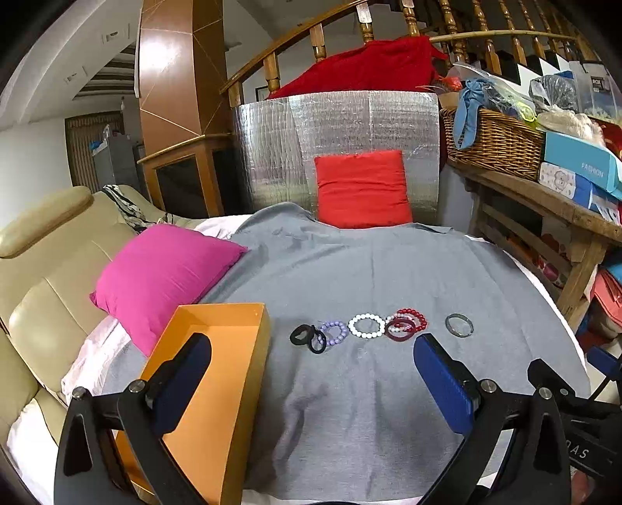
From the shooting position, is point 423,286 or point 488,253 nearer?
point 423,286

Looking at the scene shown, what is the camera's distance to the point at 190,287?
0.50 metres

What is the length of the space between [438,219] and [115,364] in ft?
4.67

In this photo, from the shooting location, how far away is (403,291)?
502 millimetres

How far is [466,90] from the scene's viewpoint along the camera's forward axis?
1.608 ft

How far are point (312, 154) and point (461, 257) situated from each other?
80.4cm

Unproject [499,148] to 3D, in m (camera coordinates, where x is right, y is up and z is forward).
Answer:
(0.614, 0.387, 0.520)

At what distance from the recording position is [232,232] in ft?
2.54

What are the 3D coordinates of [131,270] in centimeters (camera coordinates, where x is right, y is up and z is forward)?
(-44.7, -0.8, 47.6)

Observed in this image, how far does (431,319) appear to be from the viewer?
415mm

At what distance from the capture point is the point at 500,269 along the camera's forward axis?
523 millimetres

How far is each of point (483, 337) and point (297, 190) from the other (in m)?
1.04

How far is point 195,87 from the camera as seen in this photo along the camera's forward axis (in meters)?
0.73

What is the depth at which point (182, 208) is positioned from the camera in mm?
1047

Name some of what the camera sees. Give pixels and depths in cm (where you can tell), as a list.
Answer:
- grey cloth (350, 280): 56.9 cm
- open orange box (218, 373): 36.0 cm
- grey-green bangle (459, 324)
- pink pillow (163, 272): 49.1 cm
- purple bead bracelet (335, 333)
- silver foil panel (338, 128): 96.1 cm

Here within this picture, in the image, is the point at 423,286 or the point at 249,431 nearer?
the point at 249,431

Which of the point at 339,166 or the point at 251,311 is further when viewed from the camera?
the point at 339,166

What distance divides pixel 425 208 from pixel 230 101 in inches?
45.48
